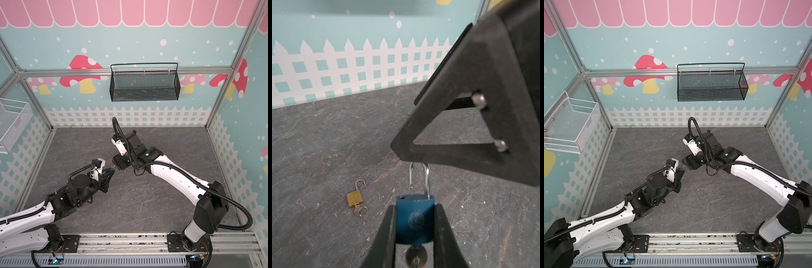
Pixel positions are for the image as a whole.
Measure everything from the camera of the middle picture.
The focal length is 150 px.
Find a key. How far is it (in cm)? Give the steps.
Position in the image: (416, 255)
Opposite edges: (405, 256), (427, 256)
Apparent size = 427 - 405 = 22 px
Actual size ≈ 1.3 cm
Depth = focal length * actual size / apparent size = 150 * 1.3 / 22 = 8.9 cm
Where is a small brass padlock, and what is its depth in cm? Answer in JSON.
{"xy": [354, 198], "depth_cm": 28.4}
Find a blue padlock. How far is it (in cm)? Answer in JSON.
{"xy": [414, 220], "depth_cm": 9.0}
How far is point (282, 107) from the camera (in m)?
0.49
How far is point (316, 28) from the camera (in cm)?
42.1
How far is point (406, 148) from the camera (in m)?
0.10
